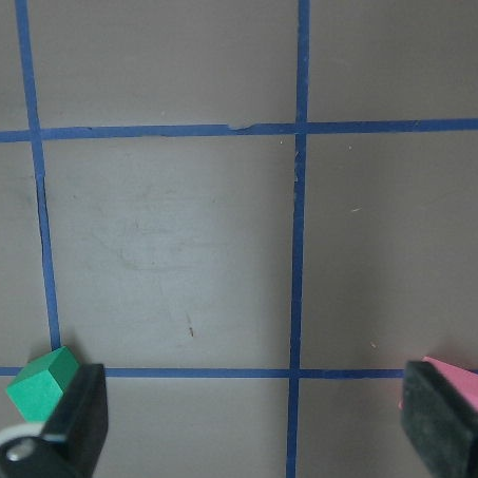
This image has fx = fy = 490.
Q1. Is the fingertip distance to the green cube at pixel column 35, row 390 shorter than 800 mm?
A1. yes

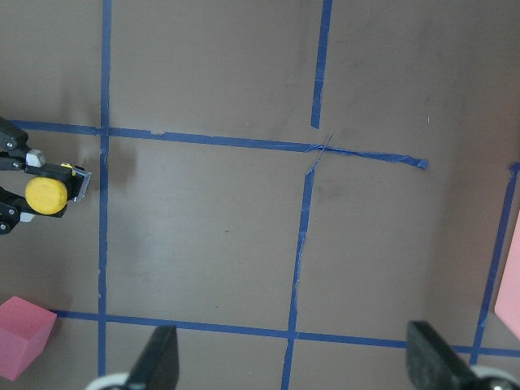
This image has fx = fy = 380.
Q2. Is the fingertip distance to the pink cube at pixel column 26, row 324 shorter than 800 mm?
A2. yes

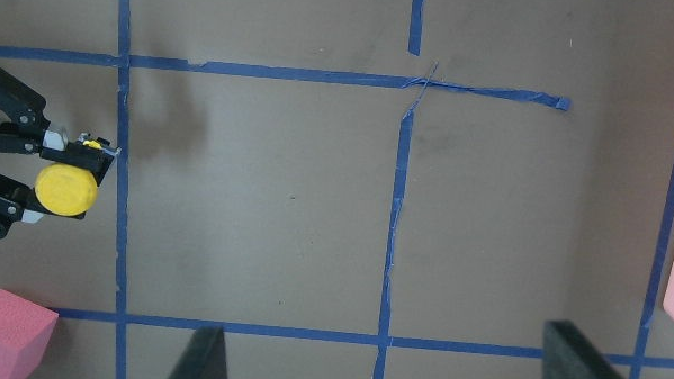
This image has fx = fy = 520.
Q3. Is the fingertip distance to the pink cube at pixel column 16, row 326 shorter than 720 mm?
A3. yes

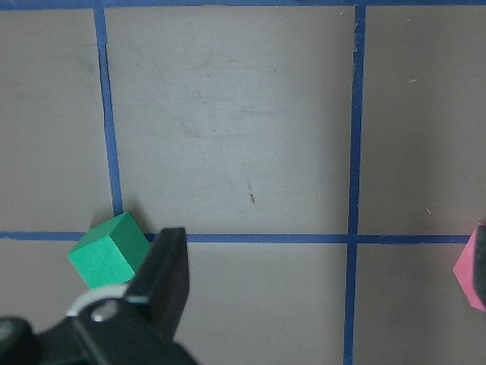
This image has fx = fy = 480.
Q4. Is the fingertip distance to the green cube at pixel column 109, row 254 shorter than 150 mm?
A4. no

